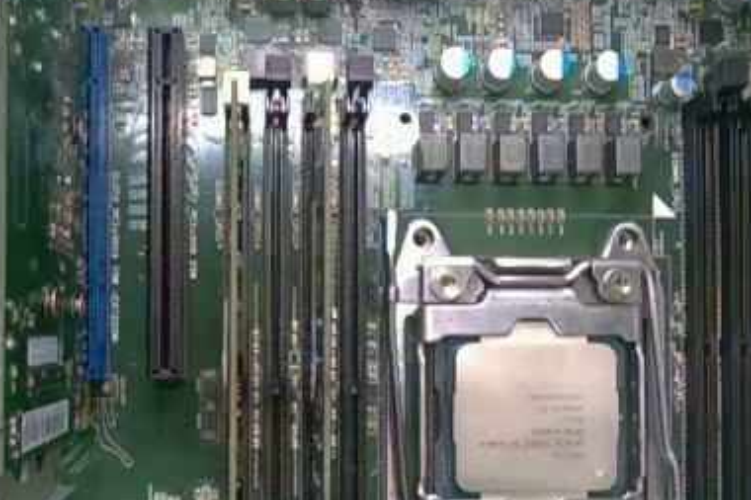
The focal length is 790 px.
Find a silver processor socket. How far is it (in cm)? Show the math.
Pixel: (524, 410)
Edges: (387, 412), (667, 407)
Size in the image = √((667 - 387)² + (412 - 407)²) = 280 px
Physical size ≈ 7.5 cm
Depth = focal length × physical size / size in the image = 790 × 7.5 / 280 = 21.2 cm
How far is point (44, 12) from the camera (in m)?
0.156
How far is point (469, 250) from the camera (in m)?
0.210
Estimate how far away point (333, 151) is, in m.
0.206
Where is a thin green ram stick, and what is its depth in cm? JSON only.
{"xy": [240, 376], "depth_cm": 20.0}
